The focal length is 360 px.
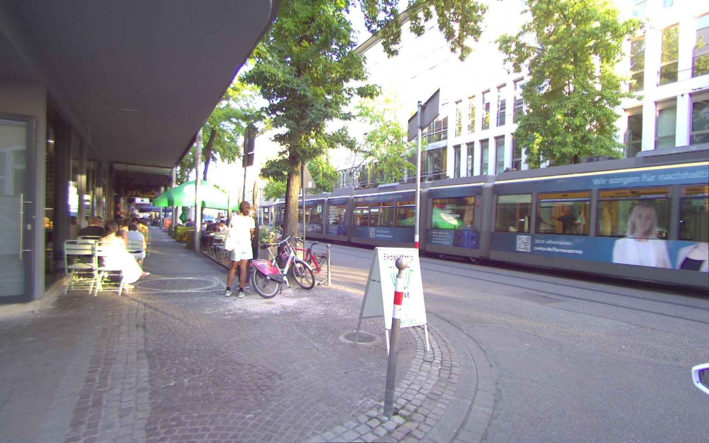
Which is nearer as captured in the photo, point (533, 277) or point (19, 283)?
point (19, 283)

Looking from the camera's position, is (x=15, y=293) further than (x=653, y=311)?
No

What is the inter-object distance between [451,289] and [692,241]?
221 inches

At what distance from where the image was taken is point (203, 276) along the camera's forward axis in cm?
822

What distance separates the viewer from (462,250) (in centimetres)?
1407

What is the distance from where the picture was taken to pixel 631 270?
928cm

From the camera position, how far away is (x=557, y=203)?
1331 centimetres

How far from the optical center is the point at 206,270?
9.45m

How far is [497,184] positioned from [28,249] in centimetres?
1236

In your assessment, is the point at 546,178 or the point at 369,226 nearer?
the point at 546,178

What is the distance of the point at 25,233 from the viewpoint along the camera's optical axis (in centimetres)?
473

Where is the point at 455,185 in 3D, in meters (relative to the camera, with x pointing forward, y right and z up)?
(14.53, 3.92, 1.50)

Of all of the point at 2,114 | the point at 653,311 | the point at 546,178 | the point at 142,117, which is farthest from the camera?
the point at 546,178

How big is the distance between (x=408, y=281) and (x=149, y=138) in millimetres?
8518

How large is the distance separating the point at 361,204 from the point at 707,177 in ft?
47.9

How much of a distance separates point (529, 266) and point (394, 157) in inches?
723

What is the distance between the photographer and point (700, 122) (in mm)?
16719

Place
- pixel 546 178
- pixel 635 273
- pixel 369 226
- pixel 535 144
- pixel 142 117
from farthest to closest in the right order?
pixel 369 226
pixel 535 144
pixel 546 178
pixel 635 273
pixel 142 117

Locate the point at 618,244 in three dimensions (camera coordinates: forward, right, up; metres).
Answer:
(9.54, 6.86, -0.51)

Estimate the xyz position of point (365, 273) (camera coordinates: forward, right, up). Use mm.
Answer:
(4320, 99, -562)

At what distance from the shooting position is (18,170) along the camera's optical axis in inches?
187

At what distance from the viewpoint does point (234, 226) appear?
6535 mm

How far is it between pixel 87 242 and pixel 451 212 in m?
11.9
